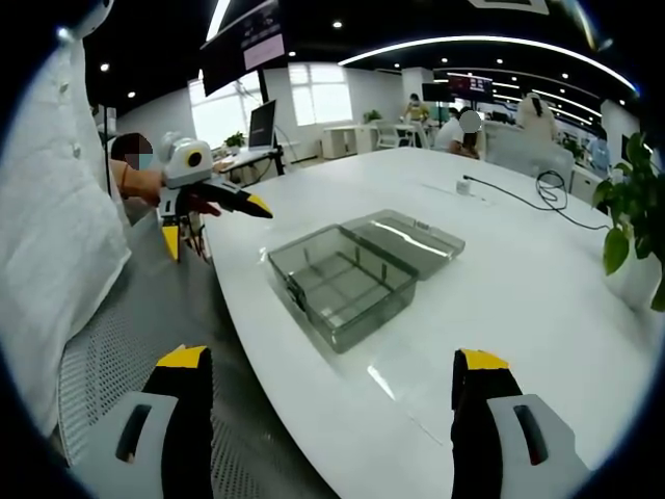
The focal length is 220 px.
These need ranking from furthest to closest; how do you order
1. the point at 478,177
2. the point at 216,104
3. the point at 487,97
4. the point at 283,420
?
the point at 216,104
the point at 487,97
the point at 478,177
the point at 283,420

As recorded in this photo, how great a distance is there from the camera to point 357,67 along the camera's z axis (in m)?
4.369

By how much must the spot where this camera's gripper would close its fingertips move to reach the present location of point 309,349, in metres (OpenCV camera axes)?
(-0.030, 0.038, 0.089)

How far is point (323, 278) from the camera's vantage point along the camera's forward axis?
30.6cm

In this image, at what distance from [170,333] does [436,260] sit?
323 millimetres

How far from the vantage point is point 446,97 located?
2541 mm

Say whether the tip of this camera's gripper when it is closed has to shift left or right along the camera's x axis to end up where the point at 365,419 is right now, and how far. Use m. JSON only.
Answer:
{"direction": "right", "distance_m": 0.023}

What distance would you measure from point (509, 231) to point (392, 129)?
3564 mm

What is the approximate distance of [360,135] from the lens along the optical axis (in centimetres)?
373.4

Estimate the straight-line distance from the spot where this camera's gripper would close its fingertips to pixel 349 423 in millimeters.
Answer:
83

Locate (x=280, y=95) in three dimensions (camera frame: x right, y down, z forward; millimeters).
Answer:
(-1241, -3688, 4022)

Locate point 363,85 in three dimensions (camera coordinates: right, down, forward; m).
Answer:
(0.815, -4.632, 4.717)

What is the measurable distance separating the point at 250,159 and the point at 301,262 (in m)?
0.713

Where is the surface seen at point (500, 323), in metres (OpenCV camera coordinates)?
(0.195, 0.081, 0.193)

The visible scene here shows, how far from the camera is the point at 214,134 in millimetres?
3743

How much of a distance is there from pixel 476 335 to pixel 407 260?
0.129 m

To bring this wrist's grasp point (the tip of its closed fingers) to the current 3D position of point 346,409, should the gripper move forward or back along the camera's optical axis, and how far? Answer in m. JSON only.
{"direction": "forward", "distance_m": 0.031}

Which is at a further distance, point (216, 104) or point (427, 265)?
point (216, 104)

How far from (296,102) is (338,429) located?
5654 millimetres

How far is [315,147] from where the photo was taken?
5.022 metres

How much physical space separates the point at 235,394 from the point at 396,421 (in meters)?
0.149

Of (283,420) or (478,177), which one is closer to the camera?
(283,420)

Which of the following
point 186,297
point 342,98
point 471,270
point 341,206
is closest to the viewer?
point 186,297

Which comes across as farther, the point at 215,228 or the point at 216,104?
the point at 216,104

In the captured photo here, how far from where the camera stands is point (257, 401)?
0.172 meters

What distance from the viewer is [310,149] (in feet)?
16.357

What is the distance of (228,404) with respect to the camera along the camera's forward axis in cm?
14.4
